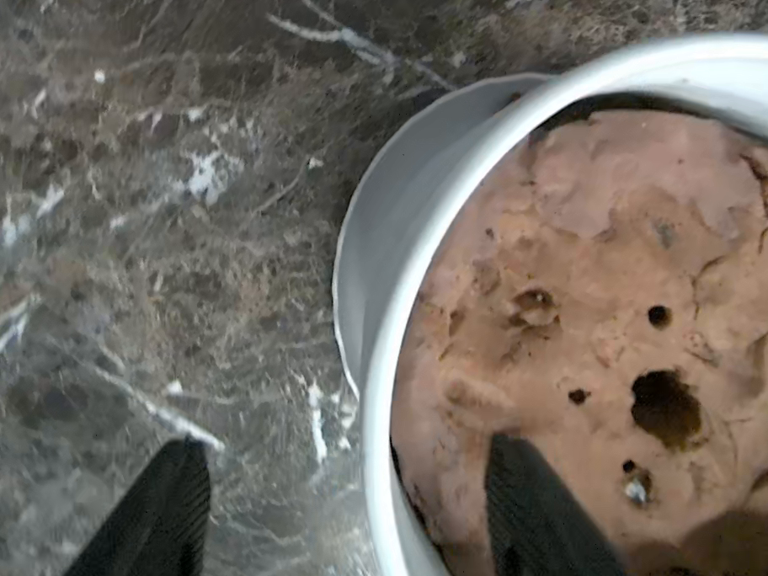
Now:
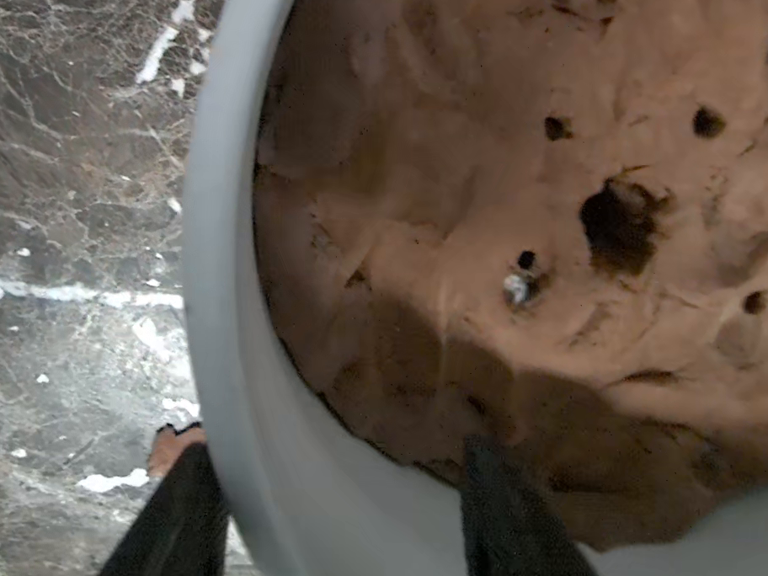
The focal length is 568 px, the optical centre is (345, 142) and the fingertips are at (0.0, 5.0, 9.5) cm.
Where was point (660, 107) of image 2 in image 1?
[624, 337]
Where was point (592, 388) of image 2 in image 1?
[737, 511]
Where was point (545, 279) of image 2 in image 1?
[648, 473]
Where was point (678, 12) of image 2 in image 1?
[590, 282]
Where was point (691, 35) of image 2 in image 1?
[607, 288]
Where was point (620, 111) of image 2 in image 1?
[604, 360]
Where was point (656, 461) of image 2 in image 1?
out of view
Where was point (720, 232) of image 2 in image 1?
[725, 362]
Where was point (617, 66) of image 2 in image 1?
[582, 339]
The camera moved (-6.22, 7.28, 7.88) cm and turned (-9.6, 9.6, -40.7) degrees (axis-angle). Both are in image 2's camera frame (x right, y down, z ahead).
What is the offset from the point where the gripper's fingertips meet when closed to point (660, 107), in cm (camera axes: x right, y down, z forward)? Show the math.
Same point in image 1: (624, 337)
Lens distortion: small
Corrected for the turn = (624, 337) rotated by (9.6, -9.6, 40.7) degrees = (368, 325)
Disparity in x = 368 - 660 = -292 px
Pixels from centre = 368 - 345 = 23 px
Depth = (focal length · move right - pixels from centre · move ahead) / disparity = (568 · (-6.22) - 23 · 7.88) / (-292) = (-3532.96 - 181.24) / (-292) = -3714.2 / (-292) = 12.7 cm
Right of the camera = (x - centre x) · depth / focal length = (660 - 345) · 12.7 / 568 = 7.0 cm
Down from the camera = (y - centre y) · depth / focal length = (107 - 142) · 12.7 / 568 = -0.8 cm
From the fingertips = (right, down, depth) - fingertips = (7.0, -0.8, 12.7) - (0.0, 5.0, 9.5) = (7.0, -5.8, 3.2) cm
Would closing now pinch that exact spot? no
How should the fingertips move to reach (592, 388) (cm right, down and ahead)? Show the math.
Same point in image 1: (737, 511)
Lens distortion: small, but non-square pixels can throw off triangulation
Depth ≈ 13.4 cm
Right of the camera ≈ 5.8 cm
Down from the camera ≈ 5.4 cm
From the fingertips = (right, down, depth) - fingertips = (5.8, 5.4, 13.4) - (0.0, 5.0, 9.5) = (5.8, 0.4, 3.9) cm
Would closing now pinch that exact spot? no
